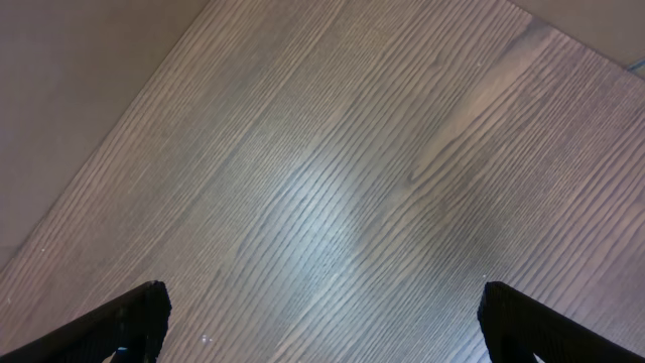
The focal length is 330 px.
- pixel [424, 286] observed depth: 39.2 cm
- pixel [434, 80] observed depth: 41.3 cm
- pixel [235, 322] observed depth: 42.0 cm
